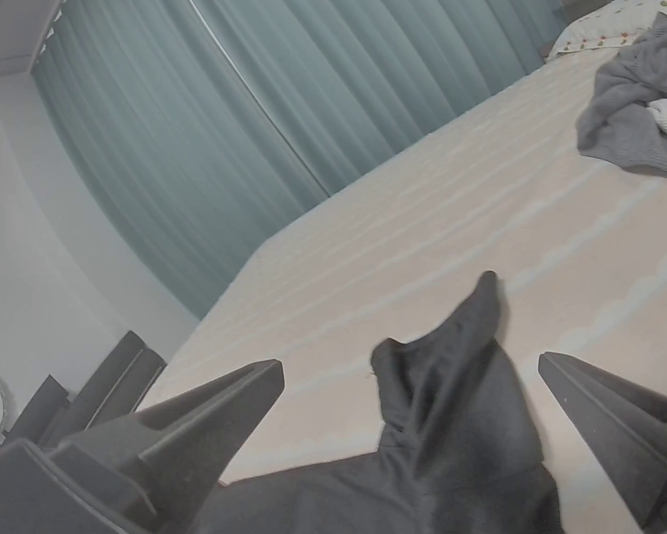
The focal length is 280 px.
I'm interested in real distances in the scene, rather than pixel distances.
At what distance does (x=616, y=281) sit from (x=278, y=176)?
155.8 cm

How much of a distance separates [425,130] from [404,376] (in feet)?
4.281

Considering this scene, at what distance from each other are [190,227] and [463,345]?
201.7 centimetres

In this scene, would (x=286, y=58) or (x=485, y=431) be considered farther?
(x=286, y=58)

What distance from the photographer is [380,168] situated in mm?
973

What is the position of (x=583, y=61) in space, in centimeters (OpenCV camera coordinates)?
(65.7, -55.2, 43.0)

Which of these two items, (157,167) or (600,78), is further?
(157,167)

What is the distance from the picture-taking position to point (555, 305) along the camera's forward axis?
0.515ft

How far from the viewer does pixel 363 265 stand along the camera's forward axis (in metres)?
0.430

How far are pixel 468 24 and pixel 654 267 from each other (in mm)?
1390

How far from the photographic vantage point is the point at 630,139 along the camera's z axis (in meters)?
0.152

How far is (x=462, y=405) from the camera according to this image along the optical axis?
15.4 cm

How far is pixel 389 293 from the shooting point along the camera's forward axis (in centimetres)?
32.3

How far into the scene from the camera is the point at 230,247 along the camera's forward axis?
187.7cm

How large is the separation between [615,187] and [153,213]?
232.5cm

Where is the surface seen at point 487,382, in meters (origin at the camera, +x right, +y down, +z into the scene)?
(0.091, 0.075, 0.153)

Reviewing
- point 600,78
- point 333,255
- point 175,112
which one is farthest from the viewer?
point 175,112

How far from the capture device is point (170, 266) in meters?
2.126

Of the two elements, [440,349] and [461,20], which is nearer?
[440,349]

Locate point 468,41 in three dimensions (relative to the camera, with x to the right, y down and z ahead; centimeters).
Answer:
(57.1, -102.3, 91.7)

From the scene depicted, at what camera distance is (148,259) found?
7.051 ft

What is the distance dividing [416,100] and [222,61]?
1032 millimetres

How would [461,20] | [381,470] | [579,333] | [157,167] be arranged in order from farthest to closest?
[157,167]
[461,20]
[381,470]
[579,333]
